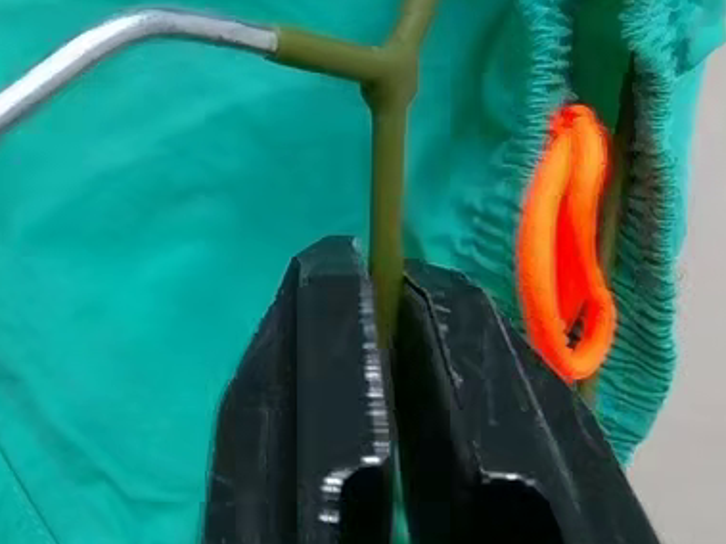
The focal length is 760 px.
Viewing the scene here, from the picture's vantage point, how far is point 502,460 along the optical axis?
0.205 feet

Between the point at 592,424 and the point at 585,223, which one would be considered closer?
the point at 592,424

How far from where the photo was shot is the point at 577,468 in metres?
0.063

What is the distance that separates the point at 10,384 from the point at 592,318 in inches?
4.94

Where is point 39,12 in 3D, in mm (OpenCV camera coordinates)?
(-89, -72, 199)

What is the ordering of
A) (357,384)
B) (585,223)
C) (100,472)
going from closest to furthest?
(357,384) → (585,223) → (100,472)

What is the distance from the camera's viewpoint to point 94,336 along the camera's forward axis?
0.174 meters

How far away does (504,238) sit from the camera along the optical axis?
0.129m

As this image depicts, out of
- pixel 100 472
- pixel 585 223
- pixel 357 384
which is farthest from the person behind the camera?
pixel 100 472

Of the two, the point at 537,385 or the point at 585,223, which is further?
the point at 585,223

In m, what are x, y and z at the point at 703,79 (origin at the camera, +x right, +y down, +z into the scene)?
(0.115, -0.065, 0.257)

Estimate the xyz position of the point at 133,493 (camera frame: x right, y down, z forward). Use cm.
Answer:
(-5.0, 4.8, 16.4)

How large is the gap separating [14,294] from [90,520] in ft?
0.178

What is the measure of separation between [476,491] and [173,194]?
14.5cm

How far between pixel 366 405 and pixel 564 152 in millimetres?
67

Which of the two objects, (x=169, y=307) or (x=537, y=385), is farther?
(x=169, y=307)

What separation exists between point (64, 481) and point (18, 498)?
10mm

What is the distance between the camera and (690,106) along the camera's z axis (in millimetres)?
242

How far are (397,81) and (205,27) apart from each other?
0.072ft

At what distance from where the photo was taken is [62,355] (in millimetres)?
171

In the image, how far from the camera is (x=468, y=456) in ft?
0.206

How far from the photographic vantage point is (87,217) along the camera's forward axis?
0.183m

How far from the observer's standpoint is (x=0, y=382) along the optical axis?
16.7cm
